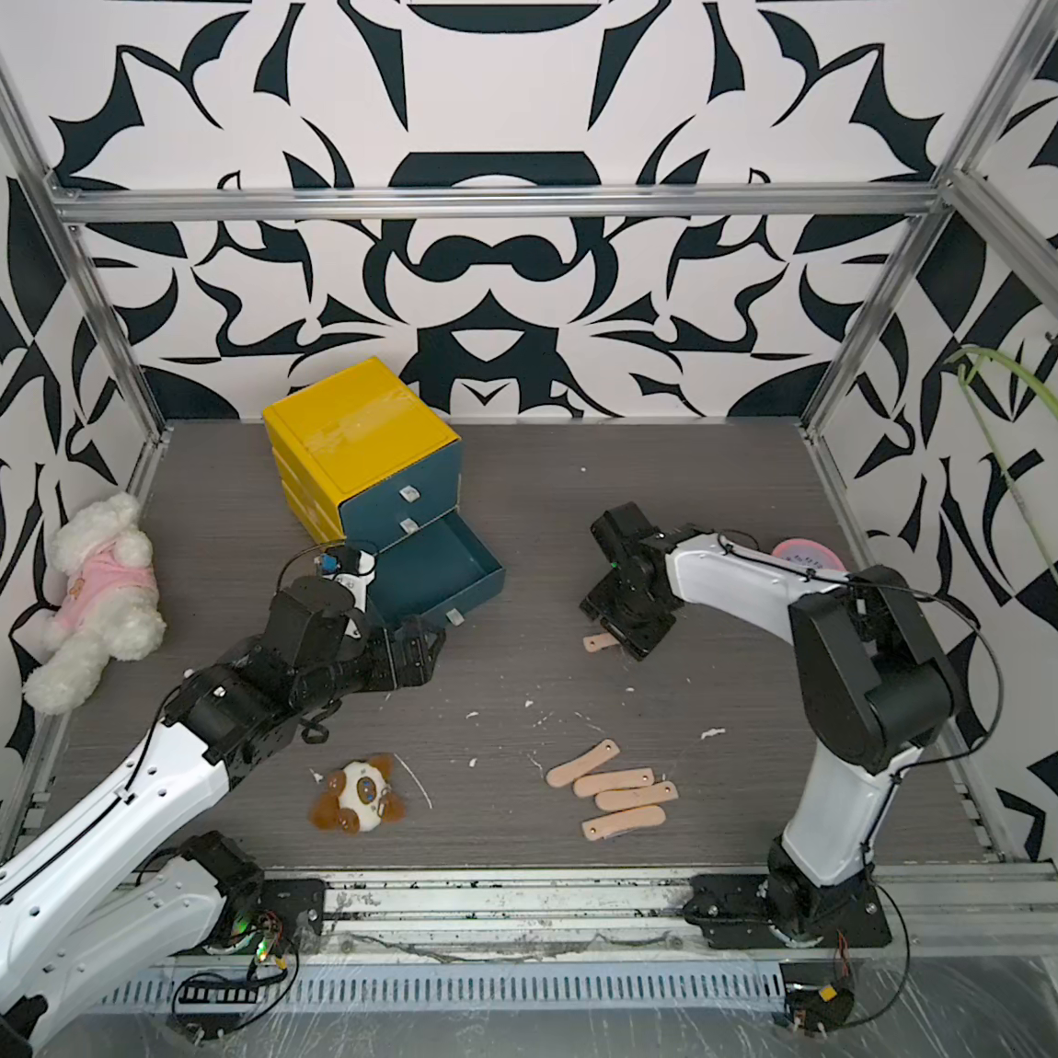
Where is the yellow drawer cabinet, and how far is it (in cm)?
(331, 446), 85.7 cm
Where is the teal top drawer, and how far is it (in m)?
(390, 497), 0.866 m
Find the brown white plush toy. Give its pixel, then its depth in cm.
(357, 797), 80.2 cm
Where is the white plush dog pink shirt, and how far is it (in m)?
(109, 605), 0.896 m
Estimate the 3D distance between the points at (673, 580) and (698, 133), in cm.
58.3
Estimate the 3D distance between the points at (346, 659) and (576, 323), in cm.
70.3
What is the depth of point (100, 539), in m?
0.96
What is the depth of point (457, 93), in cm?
85.3
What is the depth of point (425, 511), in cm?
100.0
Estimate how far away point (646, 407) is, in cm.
124.9
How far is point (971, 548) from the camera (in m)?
0.91
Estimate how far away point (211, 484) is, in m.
1.20
